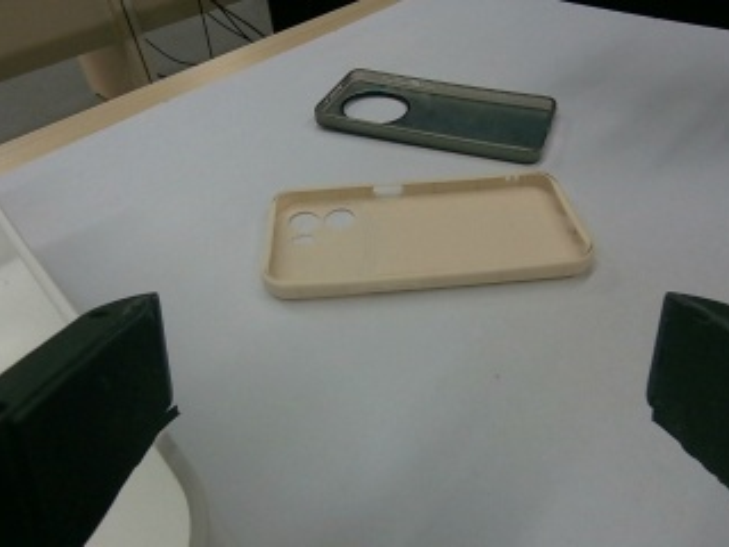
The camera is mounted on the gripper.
The real-world distance between the beige case at <427, 235> and point <557, 69> is approximately 24.7 cm.
The beige case at <427, 235> has a depth from the camera of 27.4 cm.
From the viewpoint of this photo, point <632, 349> is 21.5 cm away.
The vector from point <137, 121> to point <48, 108> has a length of 202.3 cm.
Seen from the camera, point <48, 108> lies at a depth of 200.2 cm.
Given point <520, 35> and point <137, 121>, the farther one from the lens is point <520, 35>.
A string stretched from point <46, 115> to point <632, 349> would measure 231.9 cm.
